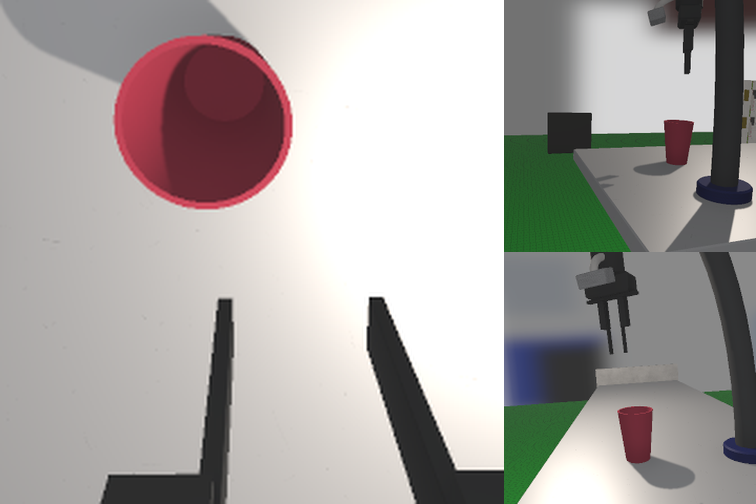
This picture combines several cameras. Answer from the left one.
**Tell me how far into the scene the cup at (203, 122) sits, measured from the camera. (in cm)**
~31.1 cm

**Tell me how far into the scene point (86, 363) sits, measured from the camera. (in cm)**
~39.9 cm

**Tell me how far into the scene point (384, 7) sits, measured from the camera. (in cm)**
~29.4 cm

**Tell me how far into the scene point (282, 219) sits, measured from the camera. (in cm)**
~34.9 cm

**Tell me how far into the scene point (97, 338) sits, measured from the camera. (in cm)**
~39.0 cm

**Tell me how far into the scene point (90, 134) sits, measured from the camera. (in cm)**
~33.1 cm

